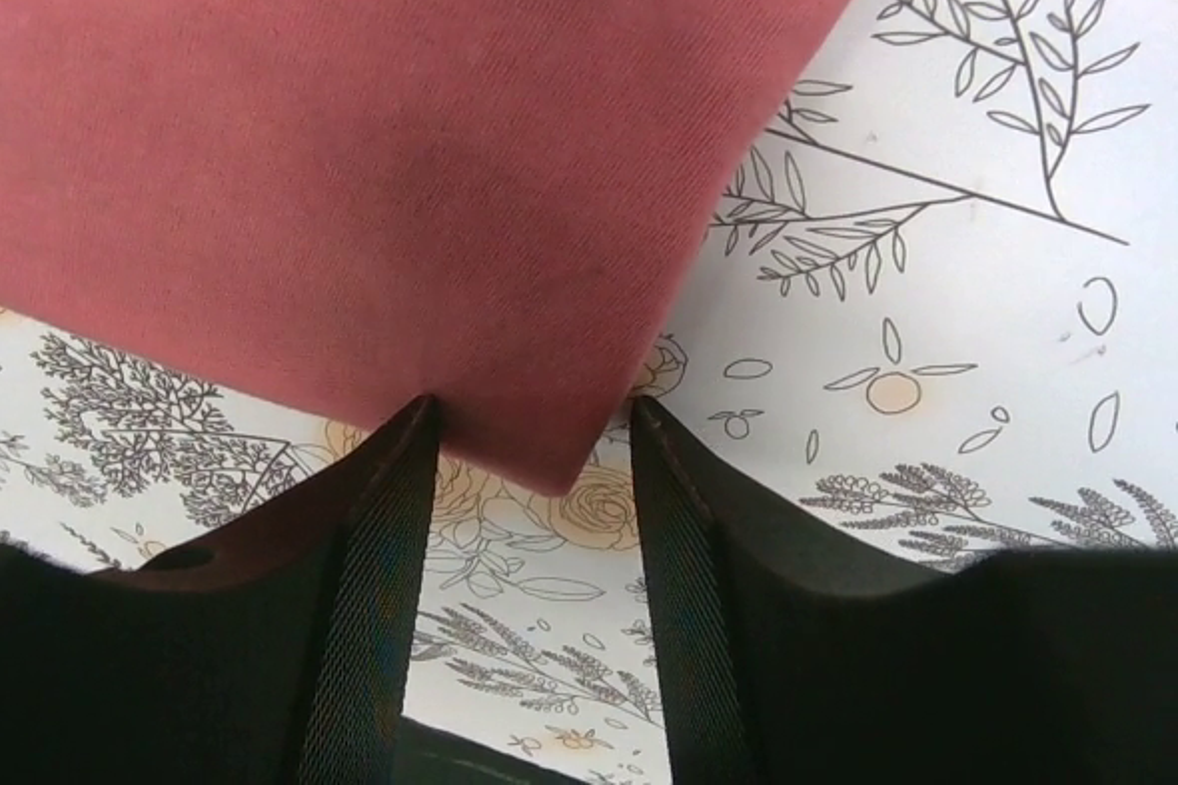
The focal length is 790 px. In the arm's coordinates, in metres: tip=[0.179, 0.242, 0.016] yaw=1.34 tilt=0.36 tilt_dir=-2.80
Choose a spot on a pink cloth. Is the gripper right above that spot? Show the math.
Pink cloth: pixel (342, 120)
Going straight down, the gripper lands at: (532, 415)
Error right in the picture: about -0.025 m
Error up in the picture: about 0.059 m
Picture right, in the arm's axes = (cos(yaw), sin(yaw)) = (cos(1.34), sin(1.34)) = (0.229, 0.973)
Picture up, in the arm's axes = (-sin(yaw), cos(yaw)) = (-0.973, 0.229)
Move = error right * picture right + error up * picture up = -0.025 * (0.229, 0.973) + 0.059 * (-0.973, 0.229) = (-0.063, -0.011) m
New position = tip + move = (0.179, 0.242) + (-0.063, -0.011) = (0.116, 0.231) m
Length of the move = sqrt((-0.063)^2 + (-0.011)^2) = 0.064 m
Lined up (within 0.02 m)? 0.064 >= 0.02, so no
